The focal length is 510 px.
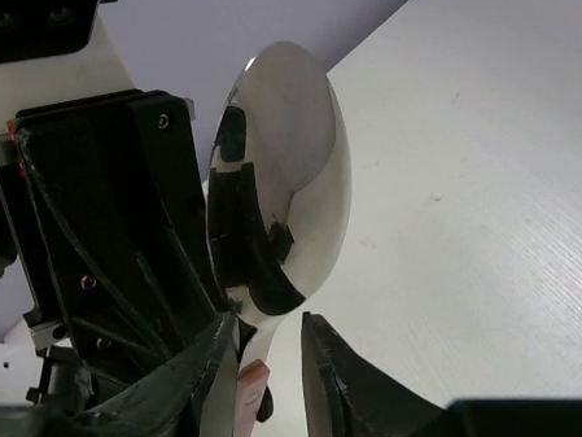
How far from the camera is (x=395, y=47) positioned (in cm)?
68.6

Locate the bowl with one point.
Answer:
(279, 191)

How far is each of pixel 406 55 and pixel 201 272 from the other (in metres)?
0.57

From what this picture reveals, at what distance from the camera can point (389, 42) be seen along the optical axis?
27.53 inches

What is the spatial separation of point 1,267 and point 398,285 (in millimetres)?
364

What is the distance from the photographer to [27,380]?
1.646 ft

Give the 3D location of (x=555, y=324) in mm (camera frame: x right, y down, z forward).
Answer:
(218, 88, 423)

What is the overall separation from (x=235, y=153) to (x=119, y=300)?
0.232 feet

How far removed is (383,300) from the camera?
0.52 m

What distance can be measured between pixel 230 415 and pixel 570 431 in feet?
0.35

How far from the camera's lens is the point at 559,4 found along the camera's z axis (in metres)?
0.58

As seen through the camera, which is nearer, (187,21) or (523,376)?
(523,376)

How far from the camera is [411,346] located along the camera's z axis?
18.75 inches

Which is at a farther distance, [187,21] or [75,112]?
[187,21]

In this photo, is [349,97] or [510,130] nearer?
[510,130]

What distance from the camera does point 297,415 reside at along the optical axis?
502mm

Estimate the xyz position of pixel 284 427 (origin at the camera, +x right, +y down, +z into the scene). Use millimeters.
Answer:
(-7, 211, 503)

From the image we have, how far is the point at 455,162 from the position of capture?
0.55m
